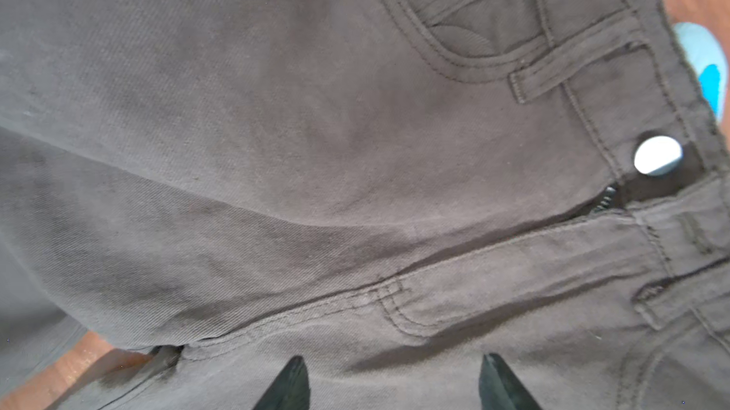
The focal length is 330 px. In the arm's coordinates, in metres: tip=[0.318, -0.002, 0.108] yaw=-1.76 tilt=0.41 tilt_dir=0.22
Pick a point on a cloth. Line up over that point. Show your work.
Cloth: at (301, 123)
Where the gripper would land: (431, 275)
Gap right in the image ≈ -0.061 m
Gap up in the image ≈ 0.076 m
Image right, in the arm's axes = (cos(yaw), sin(yaw)) = (cos(-1.76), sin(-1.76)) = (-0.188, -0.982)
Image up, in the arm's axes = (-sin(yaw), cos(yaw)) = (0.982, -0.188)
Move = gap right · image right + gap up · image up = -0.061 · (-0.188, -0.982) + 0.076 · (0.982, -0.188) = (0.086, 0.046) m
New position = tip + move = (0.318, -0.002) + (0.086, 0.046) = (0.404, 0.044) m
Distance to move = √(0.086² + 0.046²) = 0.098 m
Lined up already (within 0.02 m)? 0.098 ≥ 0.02, so no
